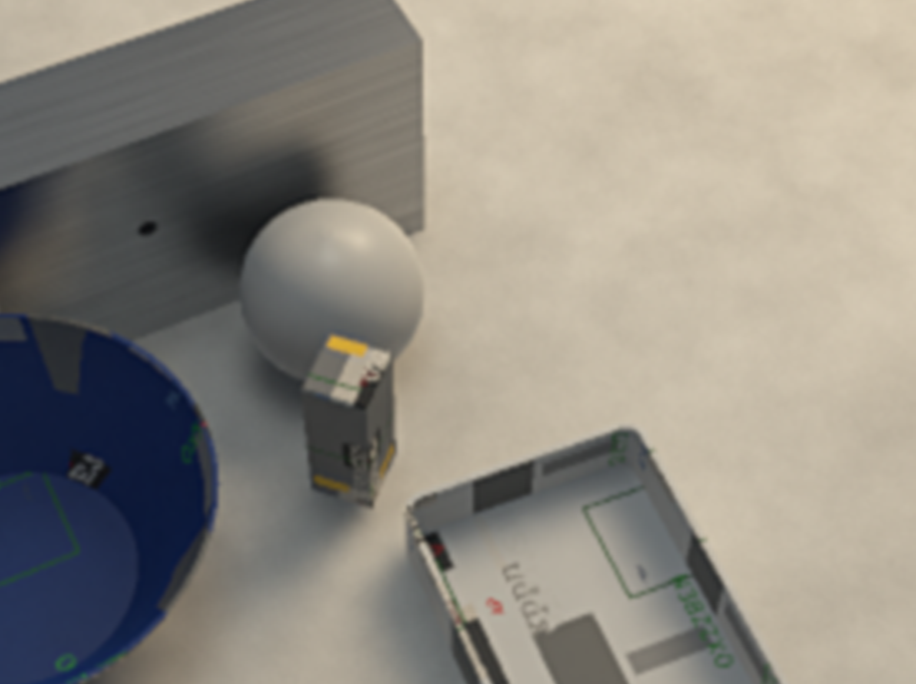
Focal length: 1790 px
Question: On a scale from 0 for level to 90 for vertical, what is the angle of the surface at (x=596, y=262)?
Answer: approx. 0°

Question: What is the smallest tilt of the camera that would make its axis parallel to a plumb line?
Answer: approx. 36°

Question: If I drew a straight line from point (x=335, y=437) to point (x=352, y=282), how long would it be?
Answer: approx. 0.046 metres

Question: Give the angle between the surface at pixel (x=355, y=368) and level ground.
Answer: approx. 0°

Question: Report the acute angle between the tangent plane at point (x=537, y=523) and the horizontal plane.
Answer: approx. 0°

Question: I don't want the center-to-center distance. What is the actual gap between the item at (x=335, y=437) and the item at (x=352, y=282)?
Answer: approx. 0.006 metres

